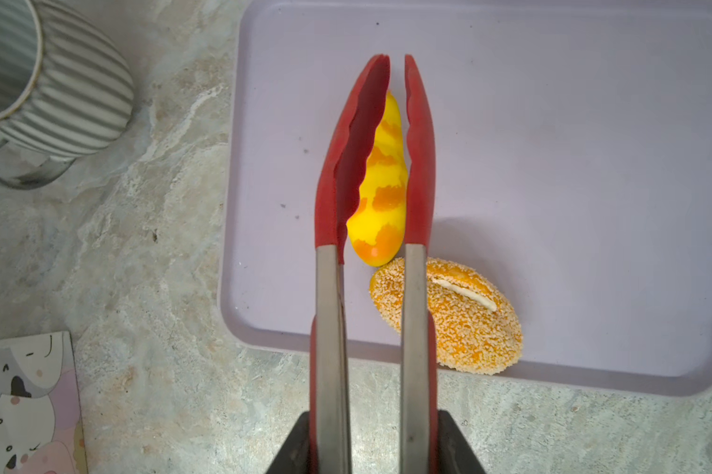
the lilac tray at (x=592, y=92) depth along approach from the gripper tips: 7.8 in
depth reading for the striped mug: 7.7 in
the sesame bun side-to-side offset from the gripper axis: right by 2.6 in
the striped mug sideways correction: left by 8.1 in
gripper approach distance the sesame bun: 3.8 in
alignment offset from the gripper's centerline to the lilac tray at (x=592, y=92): right by 6.6 in, then up by 3.1 in
